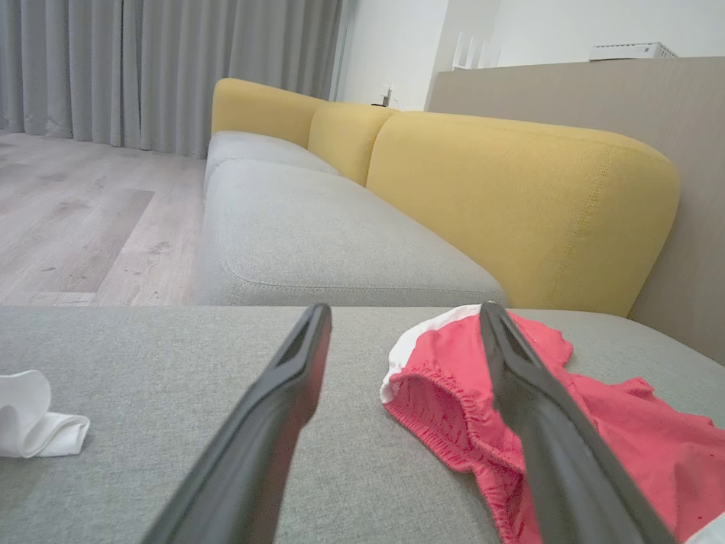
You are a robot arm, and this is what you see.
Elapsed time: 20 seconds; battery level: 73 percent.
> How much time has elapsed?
20 seconds.
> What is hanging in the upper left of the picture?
A grey curtain is hanging there.
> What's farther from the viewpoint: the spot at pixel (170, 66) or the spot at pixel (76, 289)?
spot at pixel (170, 66)
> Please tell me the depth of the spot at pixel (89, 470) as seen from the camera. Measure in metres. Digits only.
0.197
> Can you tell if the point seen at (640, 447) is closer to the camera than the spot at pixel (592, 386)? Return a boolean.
True
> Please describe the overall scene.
The photo shows an indoor room with a light wood-look floor and a sofa that has grey seats and yellow back cushions. A reddish-pink and white fabric item lies crumpled on the grey upholstered surface in the foreground, and a piece of white fabric is at the left edge. Two dark gripper fingers extend into the view from the bottom.
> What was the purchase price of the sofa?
The photo cannot show that.
